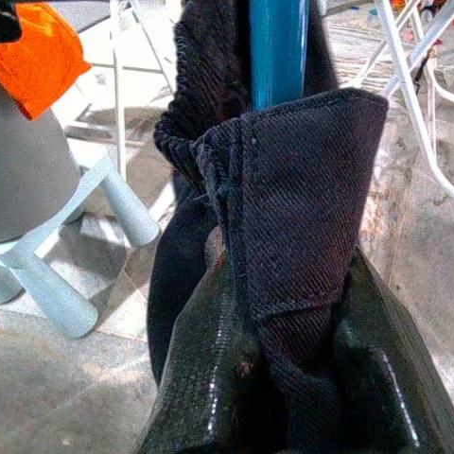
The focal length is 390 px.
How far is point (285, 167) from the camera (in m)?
0.060
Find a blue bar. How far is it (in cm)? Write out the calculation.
Position in the image: (279, 21)
Edge pixels: (252, 54), (305, 54)
Span in pixels = 305 - 252 = 53 px
Actual span ~ 1.1 cm
Distance = focal length * actual span / span in pixels = 390 * 1.1 / 53 = 8.1 cm
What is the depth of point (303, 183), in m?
0.061
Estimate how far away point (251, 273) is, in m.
0.061
